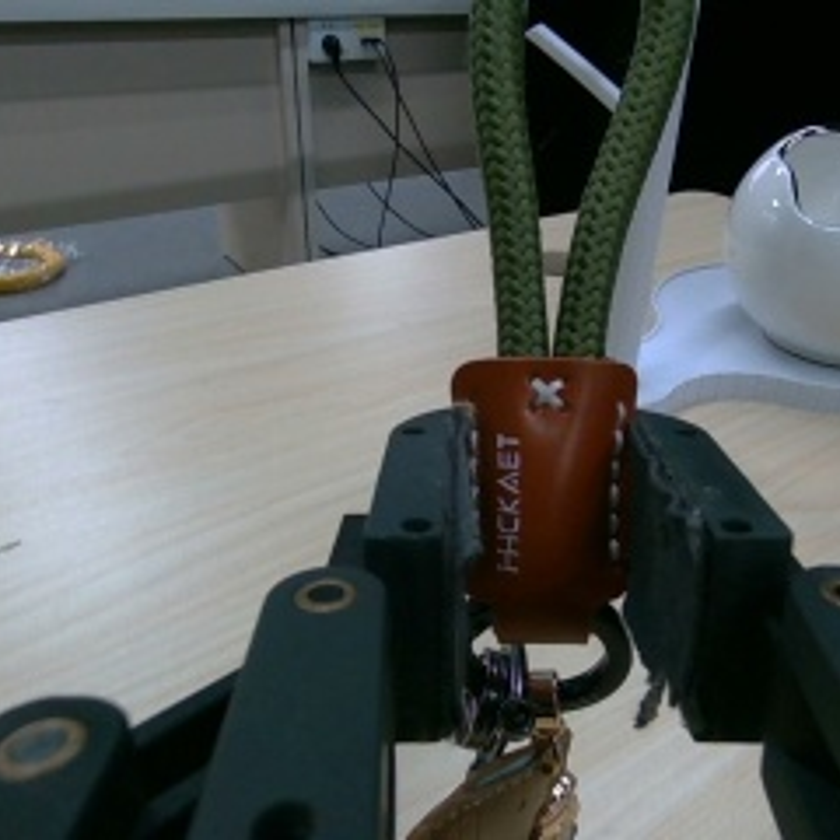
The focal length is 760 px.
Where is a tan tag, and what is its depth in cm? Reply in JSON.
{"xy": [551, 404], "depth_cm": 9.6}
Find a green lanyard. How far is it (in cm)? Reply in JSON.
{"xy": [516, 278], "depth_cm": 10.2}
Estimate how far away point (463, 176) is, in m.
1.855
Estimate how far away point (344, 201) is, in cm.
220.0
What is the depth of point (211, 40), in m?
1.410
